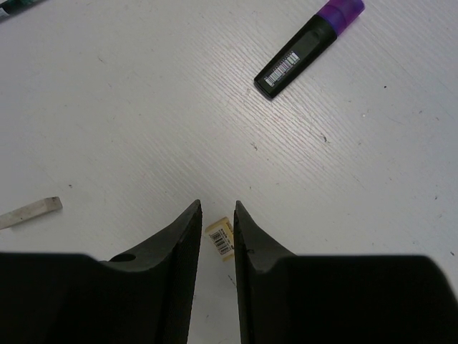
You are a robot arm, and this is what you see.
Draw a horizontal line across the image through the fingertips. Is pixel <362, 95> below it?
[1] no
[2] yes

[1]

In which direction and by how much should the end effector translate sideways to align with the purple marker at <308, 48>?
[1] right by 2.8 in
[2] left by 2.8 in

[1]

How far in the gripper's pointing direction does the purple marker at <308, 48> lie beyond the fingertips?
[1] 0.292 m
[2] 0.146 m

[2]

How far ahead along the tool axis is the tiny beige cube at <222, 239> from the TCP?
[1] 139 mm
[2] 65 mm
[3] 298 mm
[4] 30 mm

[4]

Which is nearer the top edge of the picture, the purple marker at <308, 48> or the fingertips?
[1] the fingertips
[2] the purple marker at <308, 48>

[2]

